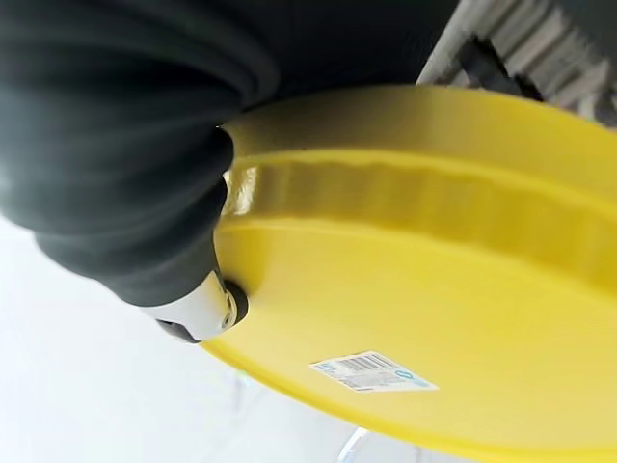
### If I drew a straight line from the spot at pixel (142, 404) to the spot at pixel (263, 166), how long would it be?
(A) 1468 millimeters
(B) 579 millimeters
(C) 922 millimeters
B

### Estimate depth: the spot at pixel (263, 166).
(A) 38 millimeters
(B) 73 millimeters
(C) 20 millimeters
B

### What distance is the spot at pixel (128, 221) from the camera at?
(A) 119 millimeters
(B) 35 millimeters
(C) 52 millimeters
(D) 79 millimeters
C

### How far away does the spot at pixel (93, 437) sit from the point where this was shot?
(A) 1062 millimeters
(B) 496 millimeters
B

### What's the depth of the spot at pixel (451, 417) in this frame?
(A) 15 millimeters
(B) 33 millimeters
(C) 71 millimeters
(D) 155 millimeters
D

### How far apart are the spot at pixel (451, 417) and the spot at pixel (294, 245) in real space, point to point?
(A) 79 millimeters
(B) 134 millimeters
B

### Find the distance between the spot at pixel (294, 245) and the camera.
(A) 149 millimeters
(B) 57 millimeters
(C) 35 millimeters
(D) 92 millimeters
D

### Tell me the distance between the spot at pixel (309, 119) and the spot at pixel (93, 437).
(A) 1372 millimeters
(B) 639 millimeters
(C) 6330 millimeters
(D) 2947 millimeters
B

